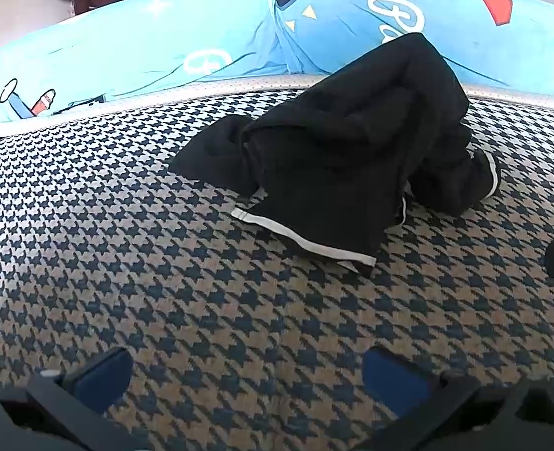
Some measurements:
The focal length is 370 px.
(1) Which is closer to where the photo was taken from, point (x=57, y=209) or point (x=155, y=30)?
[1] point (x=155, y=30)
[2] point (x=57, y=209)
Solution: 2
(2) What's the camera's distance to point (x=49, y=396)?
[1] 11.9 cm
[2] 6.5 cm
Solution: 2
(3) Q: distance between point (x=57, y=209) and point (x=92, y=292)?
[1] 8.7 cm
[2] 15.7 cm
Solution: 2
